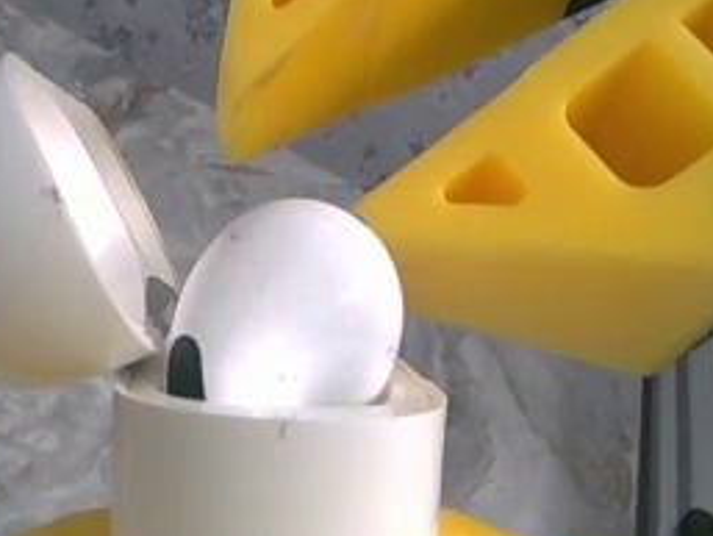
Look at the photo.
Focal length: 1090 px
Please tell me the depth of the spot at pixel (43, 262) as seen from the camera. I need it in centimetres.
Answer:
approximately 7.2 cm
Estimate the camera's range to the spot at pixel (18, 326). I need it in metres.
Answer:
approximately 0.075 m
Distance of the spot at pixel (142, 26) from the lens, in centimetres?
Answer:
approximately 77.8 cm
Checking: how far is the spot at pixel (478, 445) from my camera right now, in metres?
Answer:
approximately 0.552 m
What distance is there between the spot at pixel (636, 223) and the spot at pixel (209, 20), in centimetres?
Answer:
approximately 71.6 cm
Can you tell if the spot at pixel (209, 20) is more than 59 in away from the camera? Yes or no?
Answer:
no
